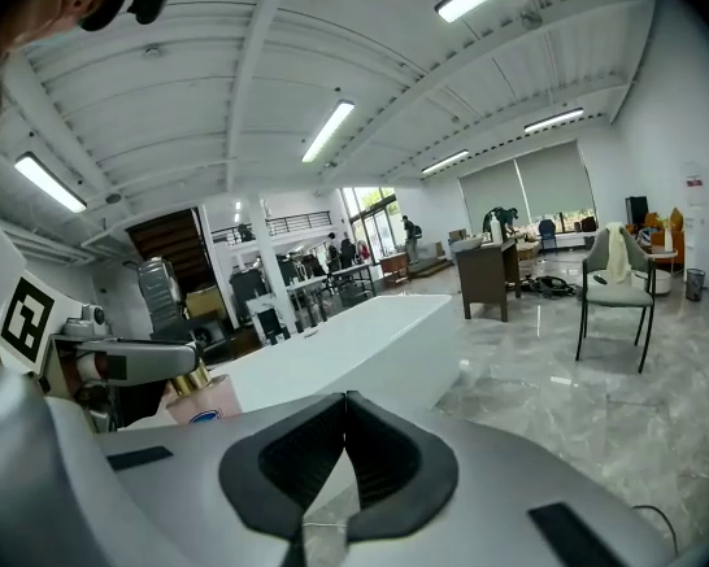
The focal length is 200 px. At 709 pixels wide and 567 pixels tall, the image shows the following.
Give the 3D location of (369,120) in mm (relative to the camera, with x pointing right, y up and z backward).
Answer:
(235, 2388, -2436)

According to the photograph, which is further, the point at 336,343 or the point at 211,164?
the point at 211,164

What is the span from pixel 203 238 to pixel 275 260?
1678mm

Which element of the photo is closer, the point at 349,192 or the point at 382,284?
the point at 382,284

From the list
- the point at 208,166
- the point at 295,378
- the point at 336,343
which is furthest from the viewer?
the point at 208,166

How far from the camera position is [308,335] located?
119.9 cm

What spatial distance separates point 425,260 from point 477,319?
13.128ft

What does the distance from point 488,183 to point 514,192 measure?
2.392 ft

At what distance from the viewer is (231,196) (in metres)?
2.84

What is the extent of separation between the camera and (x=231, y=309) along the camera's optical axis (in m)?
2.97

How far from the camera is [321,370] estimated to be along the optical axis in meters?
0.72

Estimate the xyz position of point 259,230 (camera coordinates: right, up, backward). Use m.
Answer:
(-1.604, 0.919, -3.084)

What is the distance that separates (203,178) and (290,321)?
271.5 cm

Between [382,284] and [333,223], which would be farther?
[333,223]

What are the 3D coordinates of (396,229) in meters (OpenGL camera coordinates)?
(1.239, 1.606, -5.655)

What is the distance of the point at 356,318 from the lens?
1.28 m

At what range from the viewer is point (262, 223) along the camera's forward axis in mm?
3126

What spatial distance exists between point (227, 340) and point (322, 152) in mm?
3334

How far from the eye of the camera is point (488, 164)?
13.707ft

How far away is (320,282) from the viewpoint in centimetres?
348.5

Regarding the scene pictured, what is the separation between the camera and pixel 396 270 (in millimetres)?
4550

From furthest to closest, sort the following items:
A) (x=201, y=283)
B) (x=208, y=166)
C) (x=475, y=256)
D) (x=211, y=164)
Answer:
(x=201, y=283)
(x=208, y=166)
(x=211, y=164)
(x=475, y=256)

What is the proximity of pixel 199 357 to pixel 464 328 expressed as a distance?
206.6 centimetres
